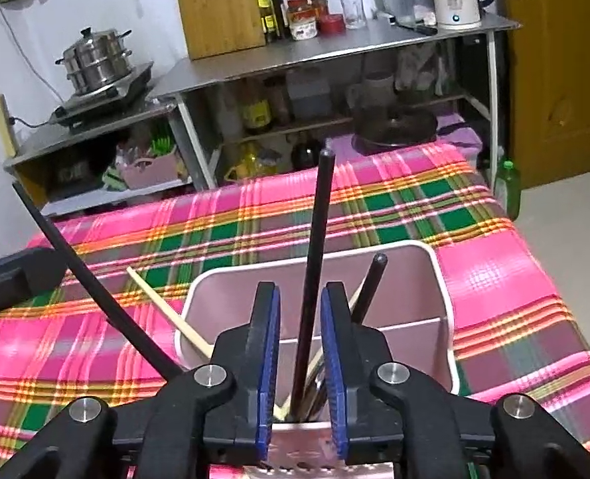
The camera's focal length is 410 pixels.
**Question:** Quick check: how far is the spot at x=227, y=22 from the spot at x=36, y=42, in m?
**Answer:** Somewhere around 0.90 meters.

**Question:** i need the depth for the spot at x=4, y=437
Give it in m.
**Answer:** Looks like 0.32 meters.

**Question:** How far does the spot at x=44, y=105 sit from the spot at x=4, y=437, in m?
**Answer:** Just about 1.58 meters.

